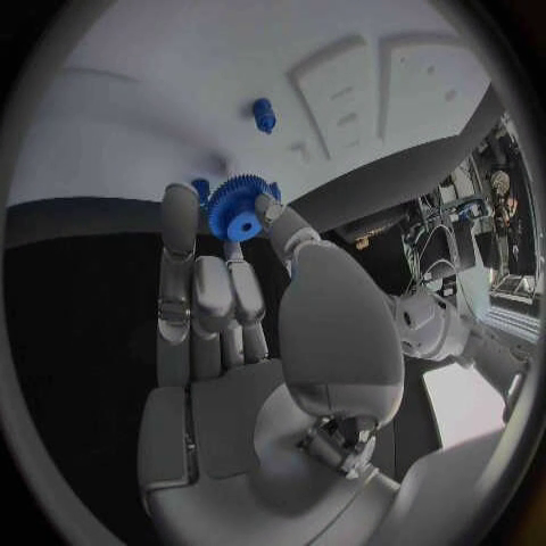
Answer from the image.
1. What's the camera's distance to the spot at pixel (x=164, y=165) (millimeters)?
100 mm
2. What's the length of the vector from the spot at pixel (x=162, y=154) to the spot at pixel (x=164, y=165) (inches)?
0.5 in
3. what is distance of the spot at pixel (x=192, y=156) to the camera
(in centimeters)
10.5 cm
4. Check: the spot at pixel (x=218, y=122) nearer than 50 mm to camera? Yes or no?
No
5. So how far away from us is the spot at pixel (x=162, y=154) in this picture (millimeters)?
89 mm
